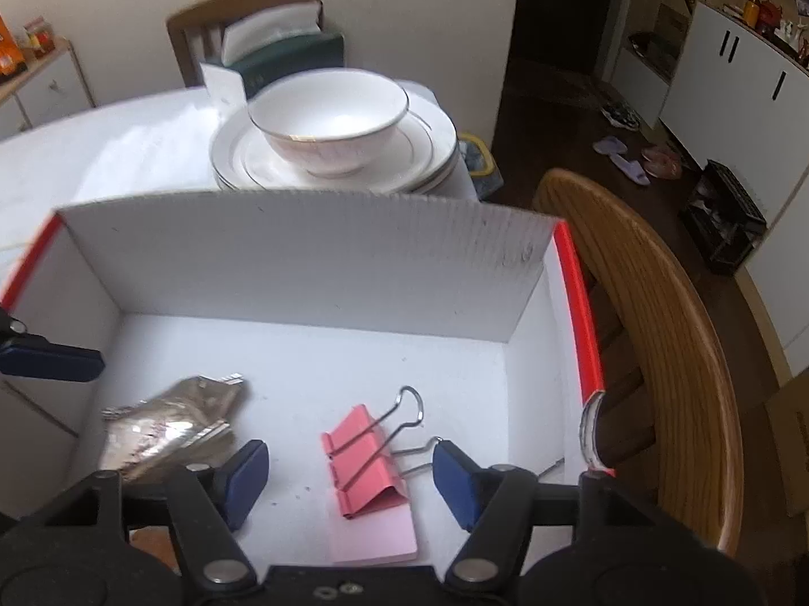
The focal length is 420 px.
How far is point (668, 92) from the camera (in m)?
1.440
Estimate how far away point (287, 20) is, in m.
0.365
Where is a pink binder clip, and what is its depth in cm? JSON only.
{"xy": [369, 481], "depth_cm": 19.2}
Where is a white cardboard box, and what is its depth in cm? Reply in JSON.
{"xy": [334, 299], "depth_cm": 24.6}
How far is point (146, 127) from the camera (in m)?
0.429
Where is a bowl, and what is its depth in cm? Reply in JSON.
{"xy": [328, 122], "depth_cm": 30.2}
